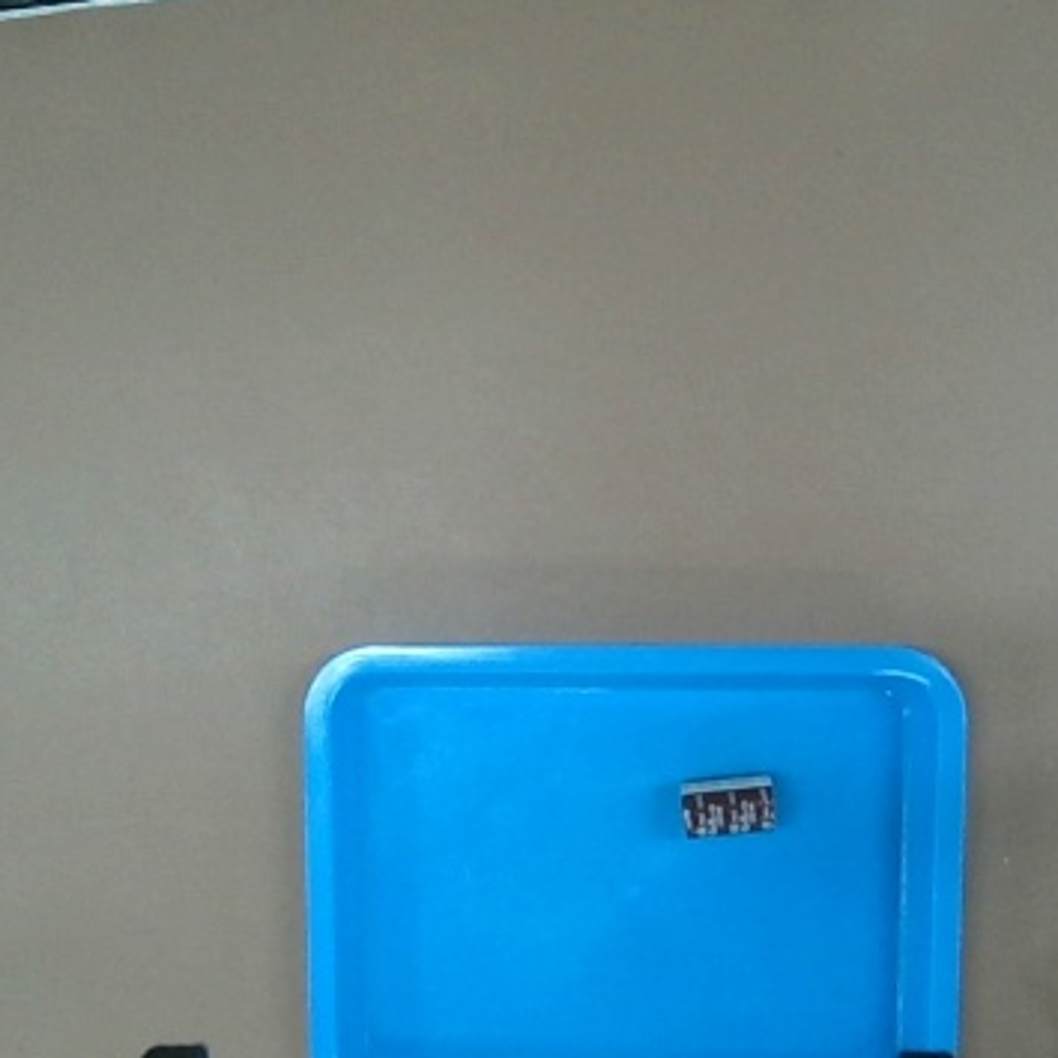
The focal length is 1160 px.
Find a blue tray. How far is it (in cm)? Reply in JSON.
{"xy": [551, 972], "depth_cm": 62.4}
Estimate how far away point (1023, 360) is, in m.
0.600
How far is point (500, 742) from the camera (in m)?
0.616
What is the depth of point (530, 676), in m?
0.596
